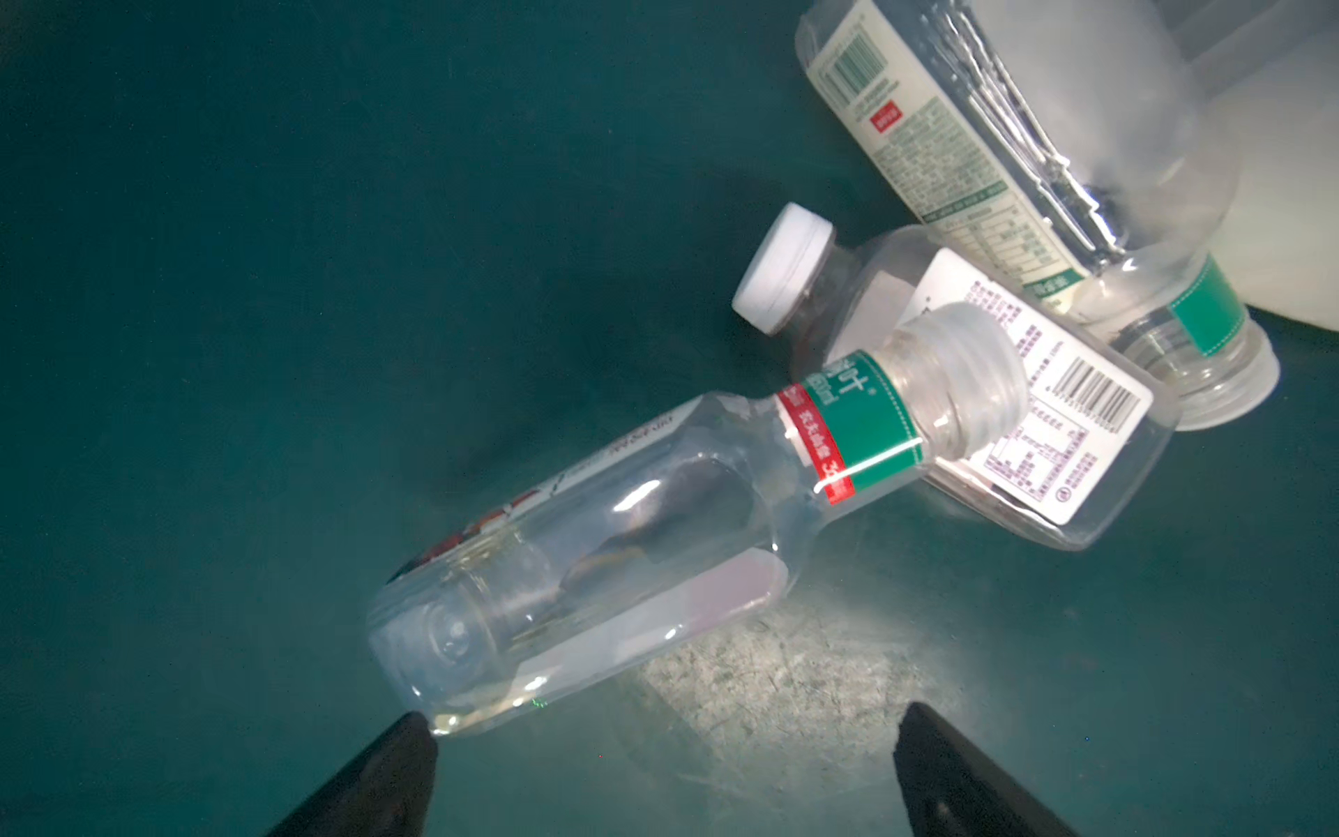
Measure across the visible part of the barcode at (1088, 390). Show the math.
True size ≈ 2.7 cm
Edges: (1064, 374), (1127, 416)
Size in pixels = √((1127 - 1064)² + (416 - 374)²) = 76 px
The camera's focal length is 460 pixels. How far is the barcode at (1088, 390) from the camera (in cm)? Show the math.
Depth = focal length × true size / size in pixels = 460 × 2.7 / 76 = 16.3 cm
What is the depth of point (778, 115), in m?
0.191
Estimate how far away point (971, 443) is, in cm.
12.9
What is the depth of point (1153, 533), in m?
0.214
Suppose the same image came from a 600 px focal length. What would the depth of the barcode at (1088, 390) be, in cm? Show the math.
Depth = focal length × true size / size in pixels = 600 × 2.7 / 76 = 21.3 cm
